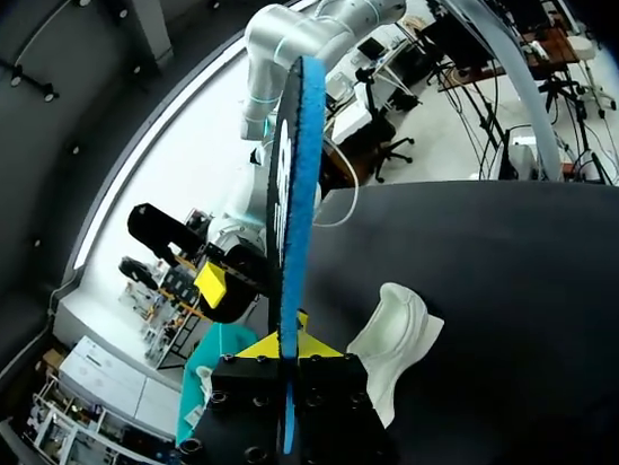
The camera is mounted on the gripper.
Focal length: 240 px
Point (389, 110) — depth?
3.55m.
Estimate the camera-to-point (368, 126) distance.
2.31m.
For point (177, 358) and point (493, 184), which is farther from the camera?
Point (177, 358).
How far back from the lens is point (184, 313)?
2.60m.
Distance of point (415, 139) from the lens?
2.38m.
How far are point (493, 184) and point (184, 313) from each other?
3.17m.
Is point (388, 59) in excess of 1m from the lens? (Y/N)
Y.
